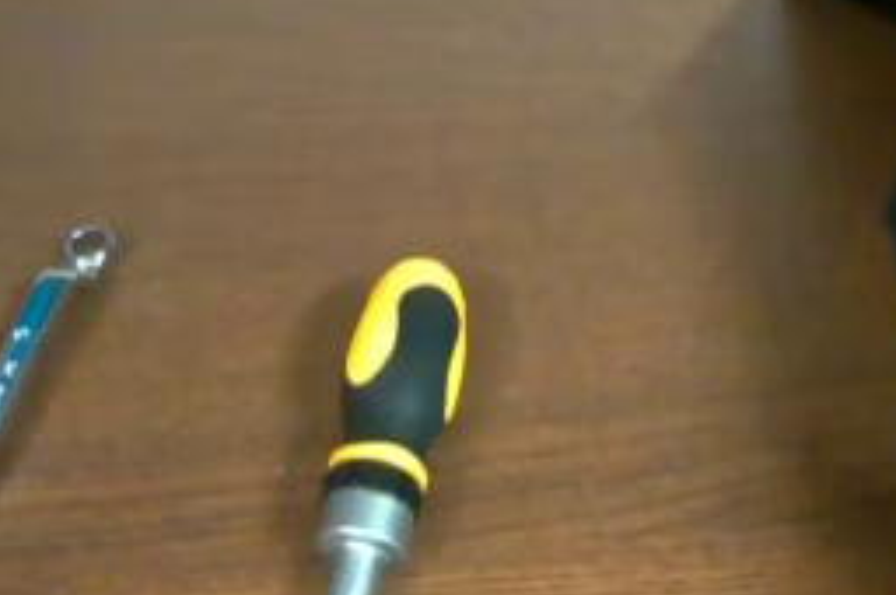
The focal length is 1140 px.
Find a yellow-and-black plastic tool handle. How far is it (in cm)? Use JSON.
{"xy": [407, 348], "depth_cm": 28.6}
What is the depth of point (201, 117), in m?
0.401
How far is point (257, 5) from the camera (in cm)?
45.4
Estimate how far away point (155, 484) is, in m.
0.289
